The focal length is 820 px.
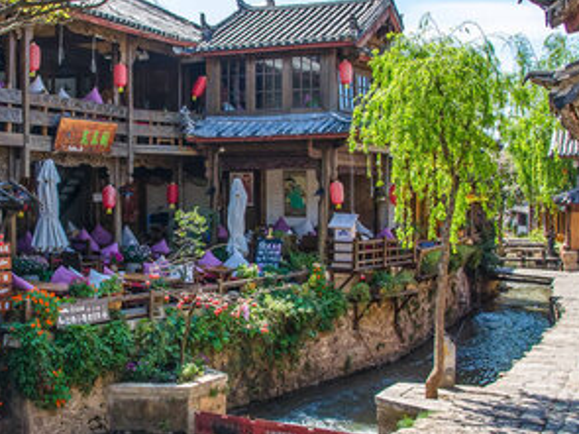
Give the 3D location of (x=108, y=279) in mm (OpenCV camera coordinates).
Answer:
(-3057, 1069, 13730)

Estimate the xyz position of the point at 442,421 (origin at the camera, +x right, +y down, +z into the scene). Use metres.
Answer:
(1.82, 2.47, 10.43)

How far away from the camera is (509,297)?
31439 millimetres

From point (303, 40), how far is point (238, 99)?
247cm

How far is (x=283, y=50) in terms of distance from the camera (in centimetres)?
2101

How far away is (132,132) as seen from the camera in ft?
62.1

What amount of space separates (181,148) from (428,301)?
305 inches

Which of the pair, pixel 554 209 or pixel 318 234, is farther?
pixel 554 209

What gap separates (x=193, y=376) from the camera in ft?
44.3

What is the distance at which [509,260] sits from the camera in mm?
36635

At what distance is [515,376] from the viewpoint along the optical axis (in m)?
13.2

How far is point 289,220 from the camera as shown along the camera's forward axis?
21978 millimetres

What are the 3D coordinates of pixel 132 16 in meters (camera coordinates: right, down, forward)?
(-3.92, -5.02, 20.18)

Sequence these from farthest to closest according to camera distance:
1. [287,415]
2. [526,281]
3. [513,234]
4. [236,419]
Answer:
[513,234]
[526,281]
[287,415]
[236,419]

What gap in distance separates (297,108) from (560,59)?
18352mm

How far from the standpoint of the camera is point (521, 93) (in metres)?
14.8

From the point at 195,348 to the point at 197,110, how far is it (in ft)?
31.7

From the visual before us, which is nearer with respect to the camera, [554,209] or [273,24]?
[273,24]

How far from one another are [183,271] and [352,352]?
4.86 meters

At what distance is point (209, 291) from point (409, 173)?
200 inches

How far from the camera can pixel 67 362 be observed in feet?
40.3

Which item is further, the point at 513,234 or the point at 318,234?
the point at 513,234

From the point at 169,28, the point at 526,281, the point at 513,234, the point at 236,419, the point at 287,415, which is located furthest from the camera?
the point at 513,234
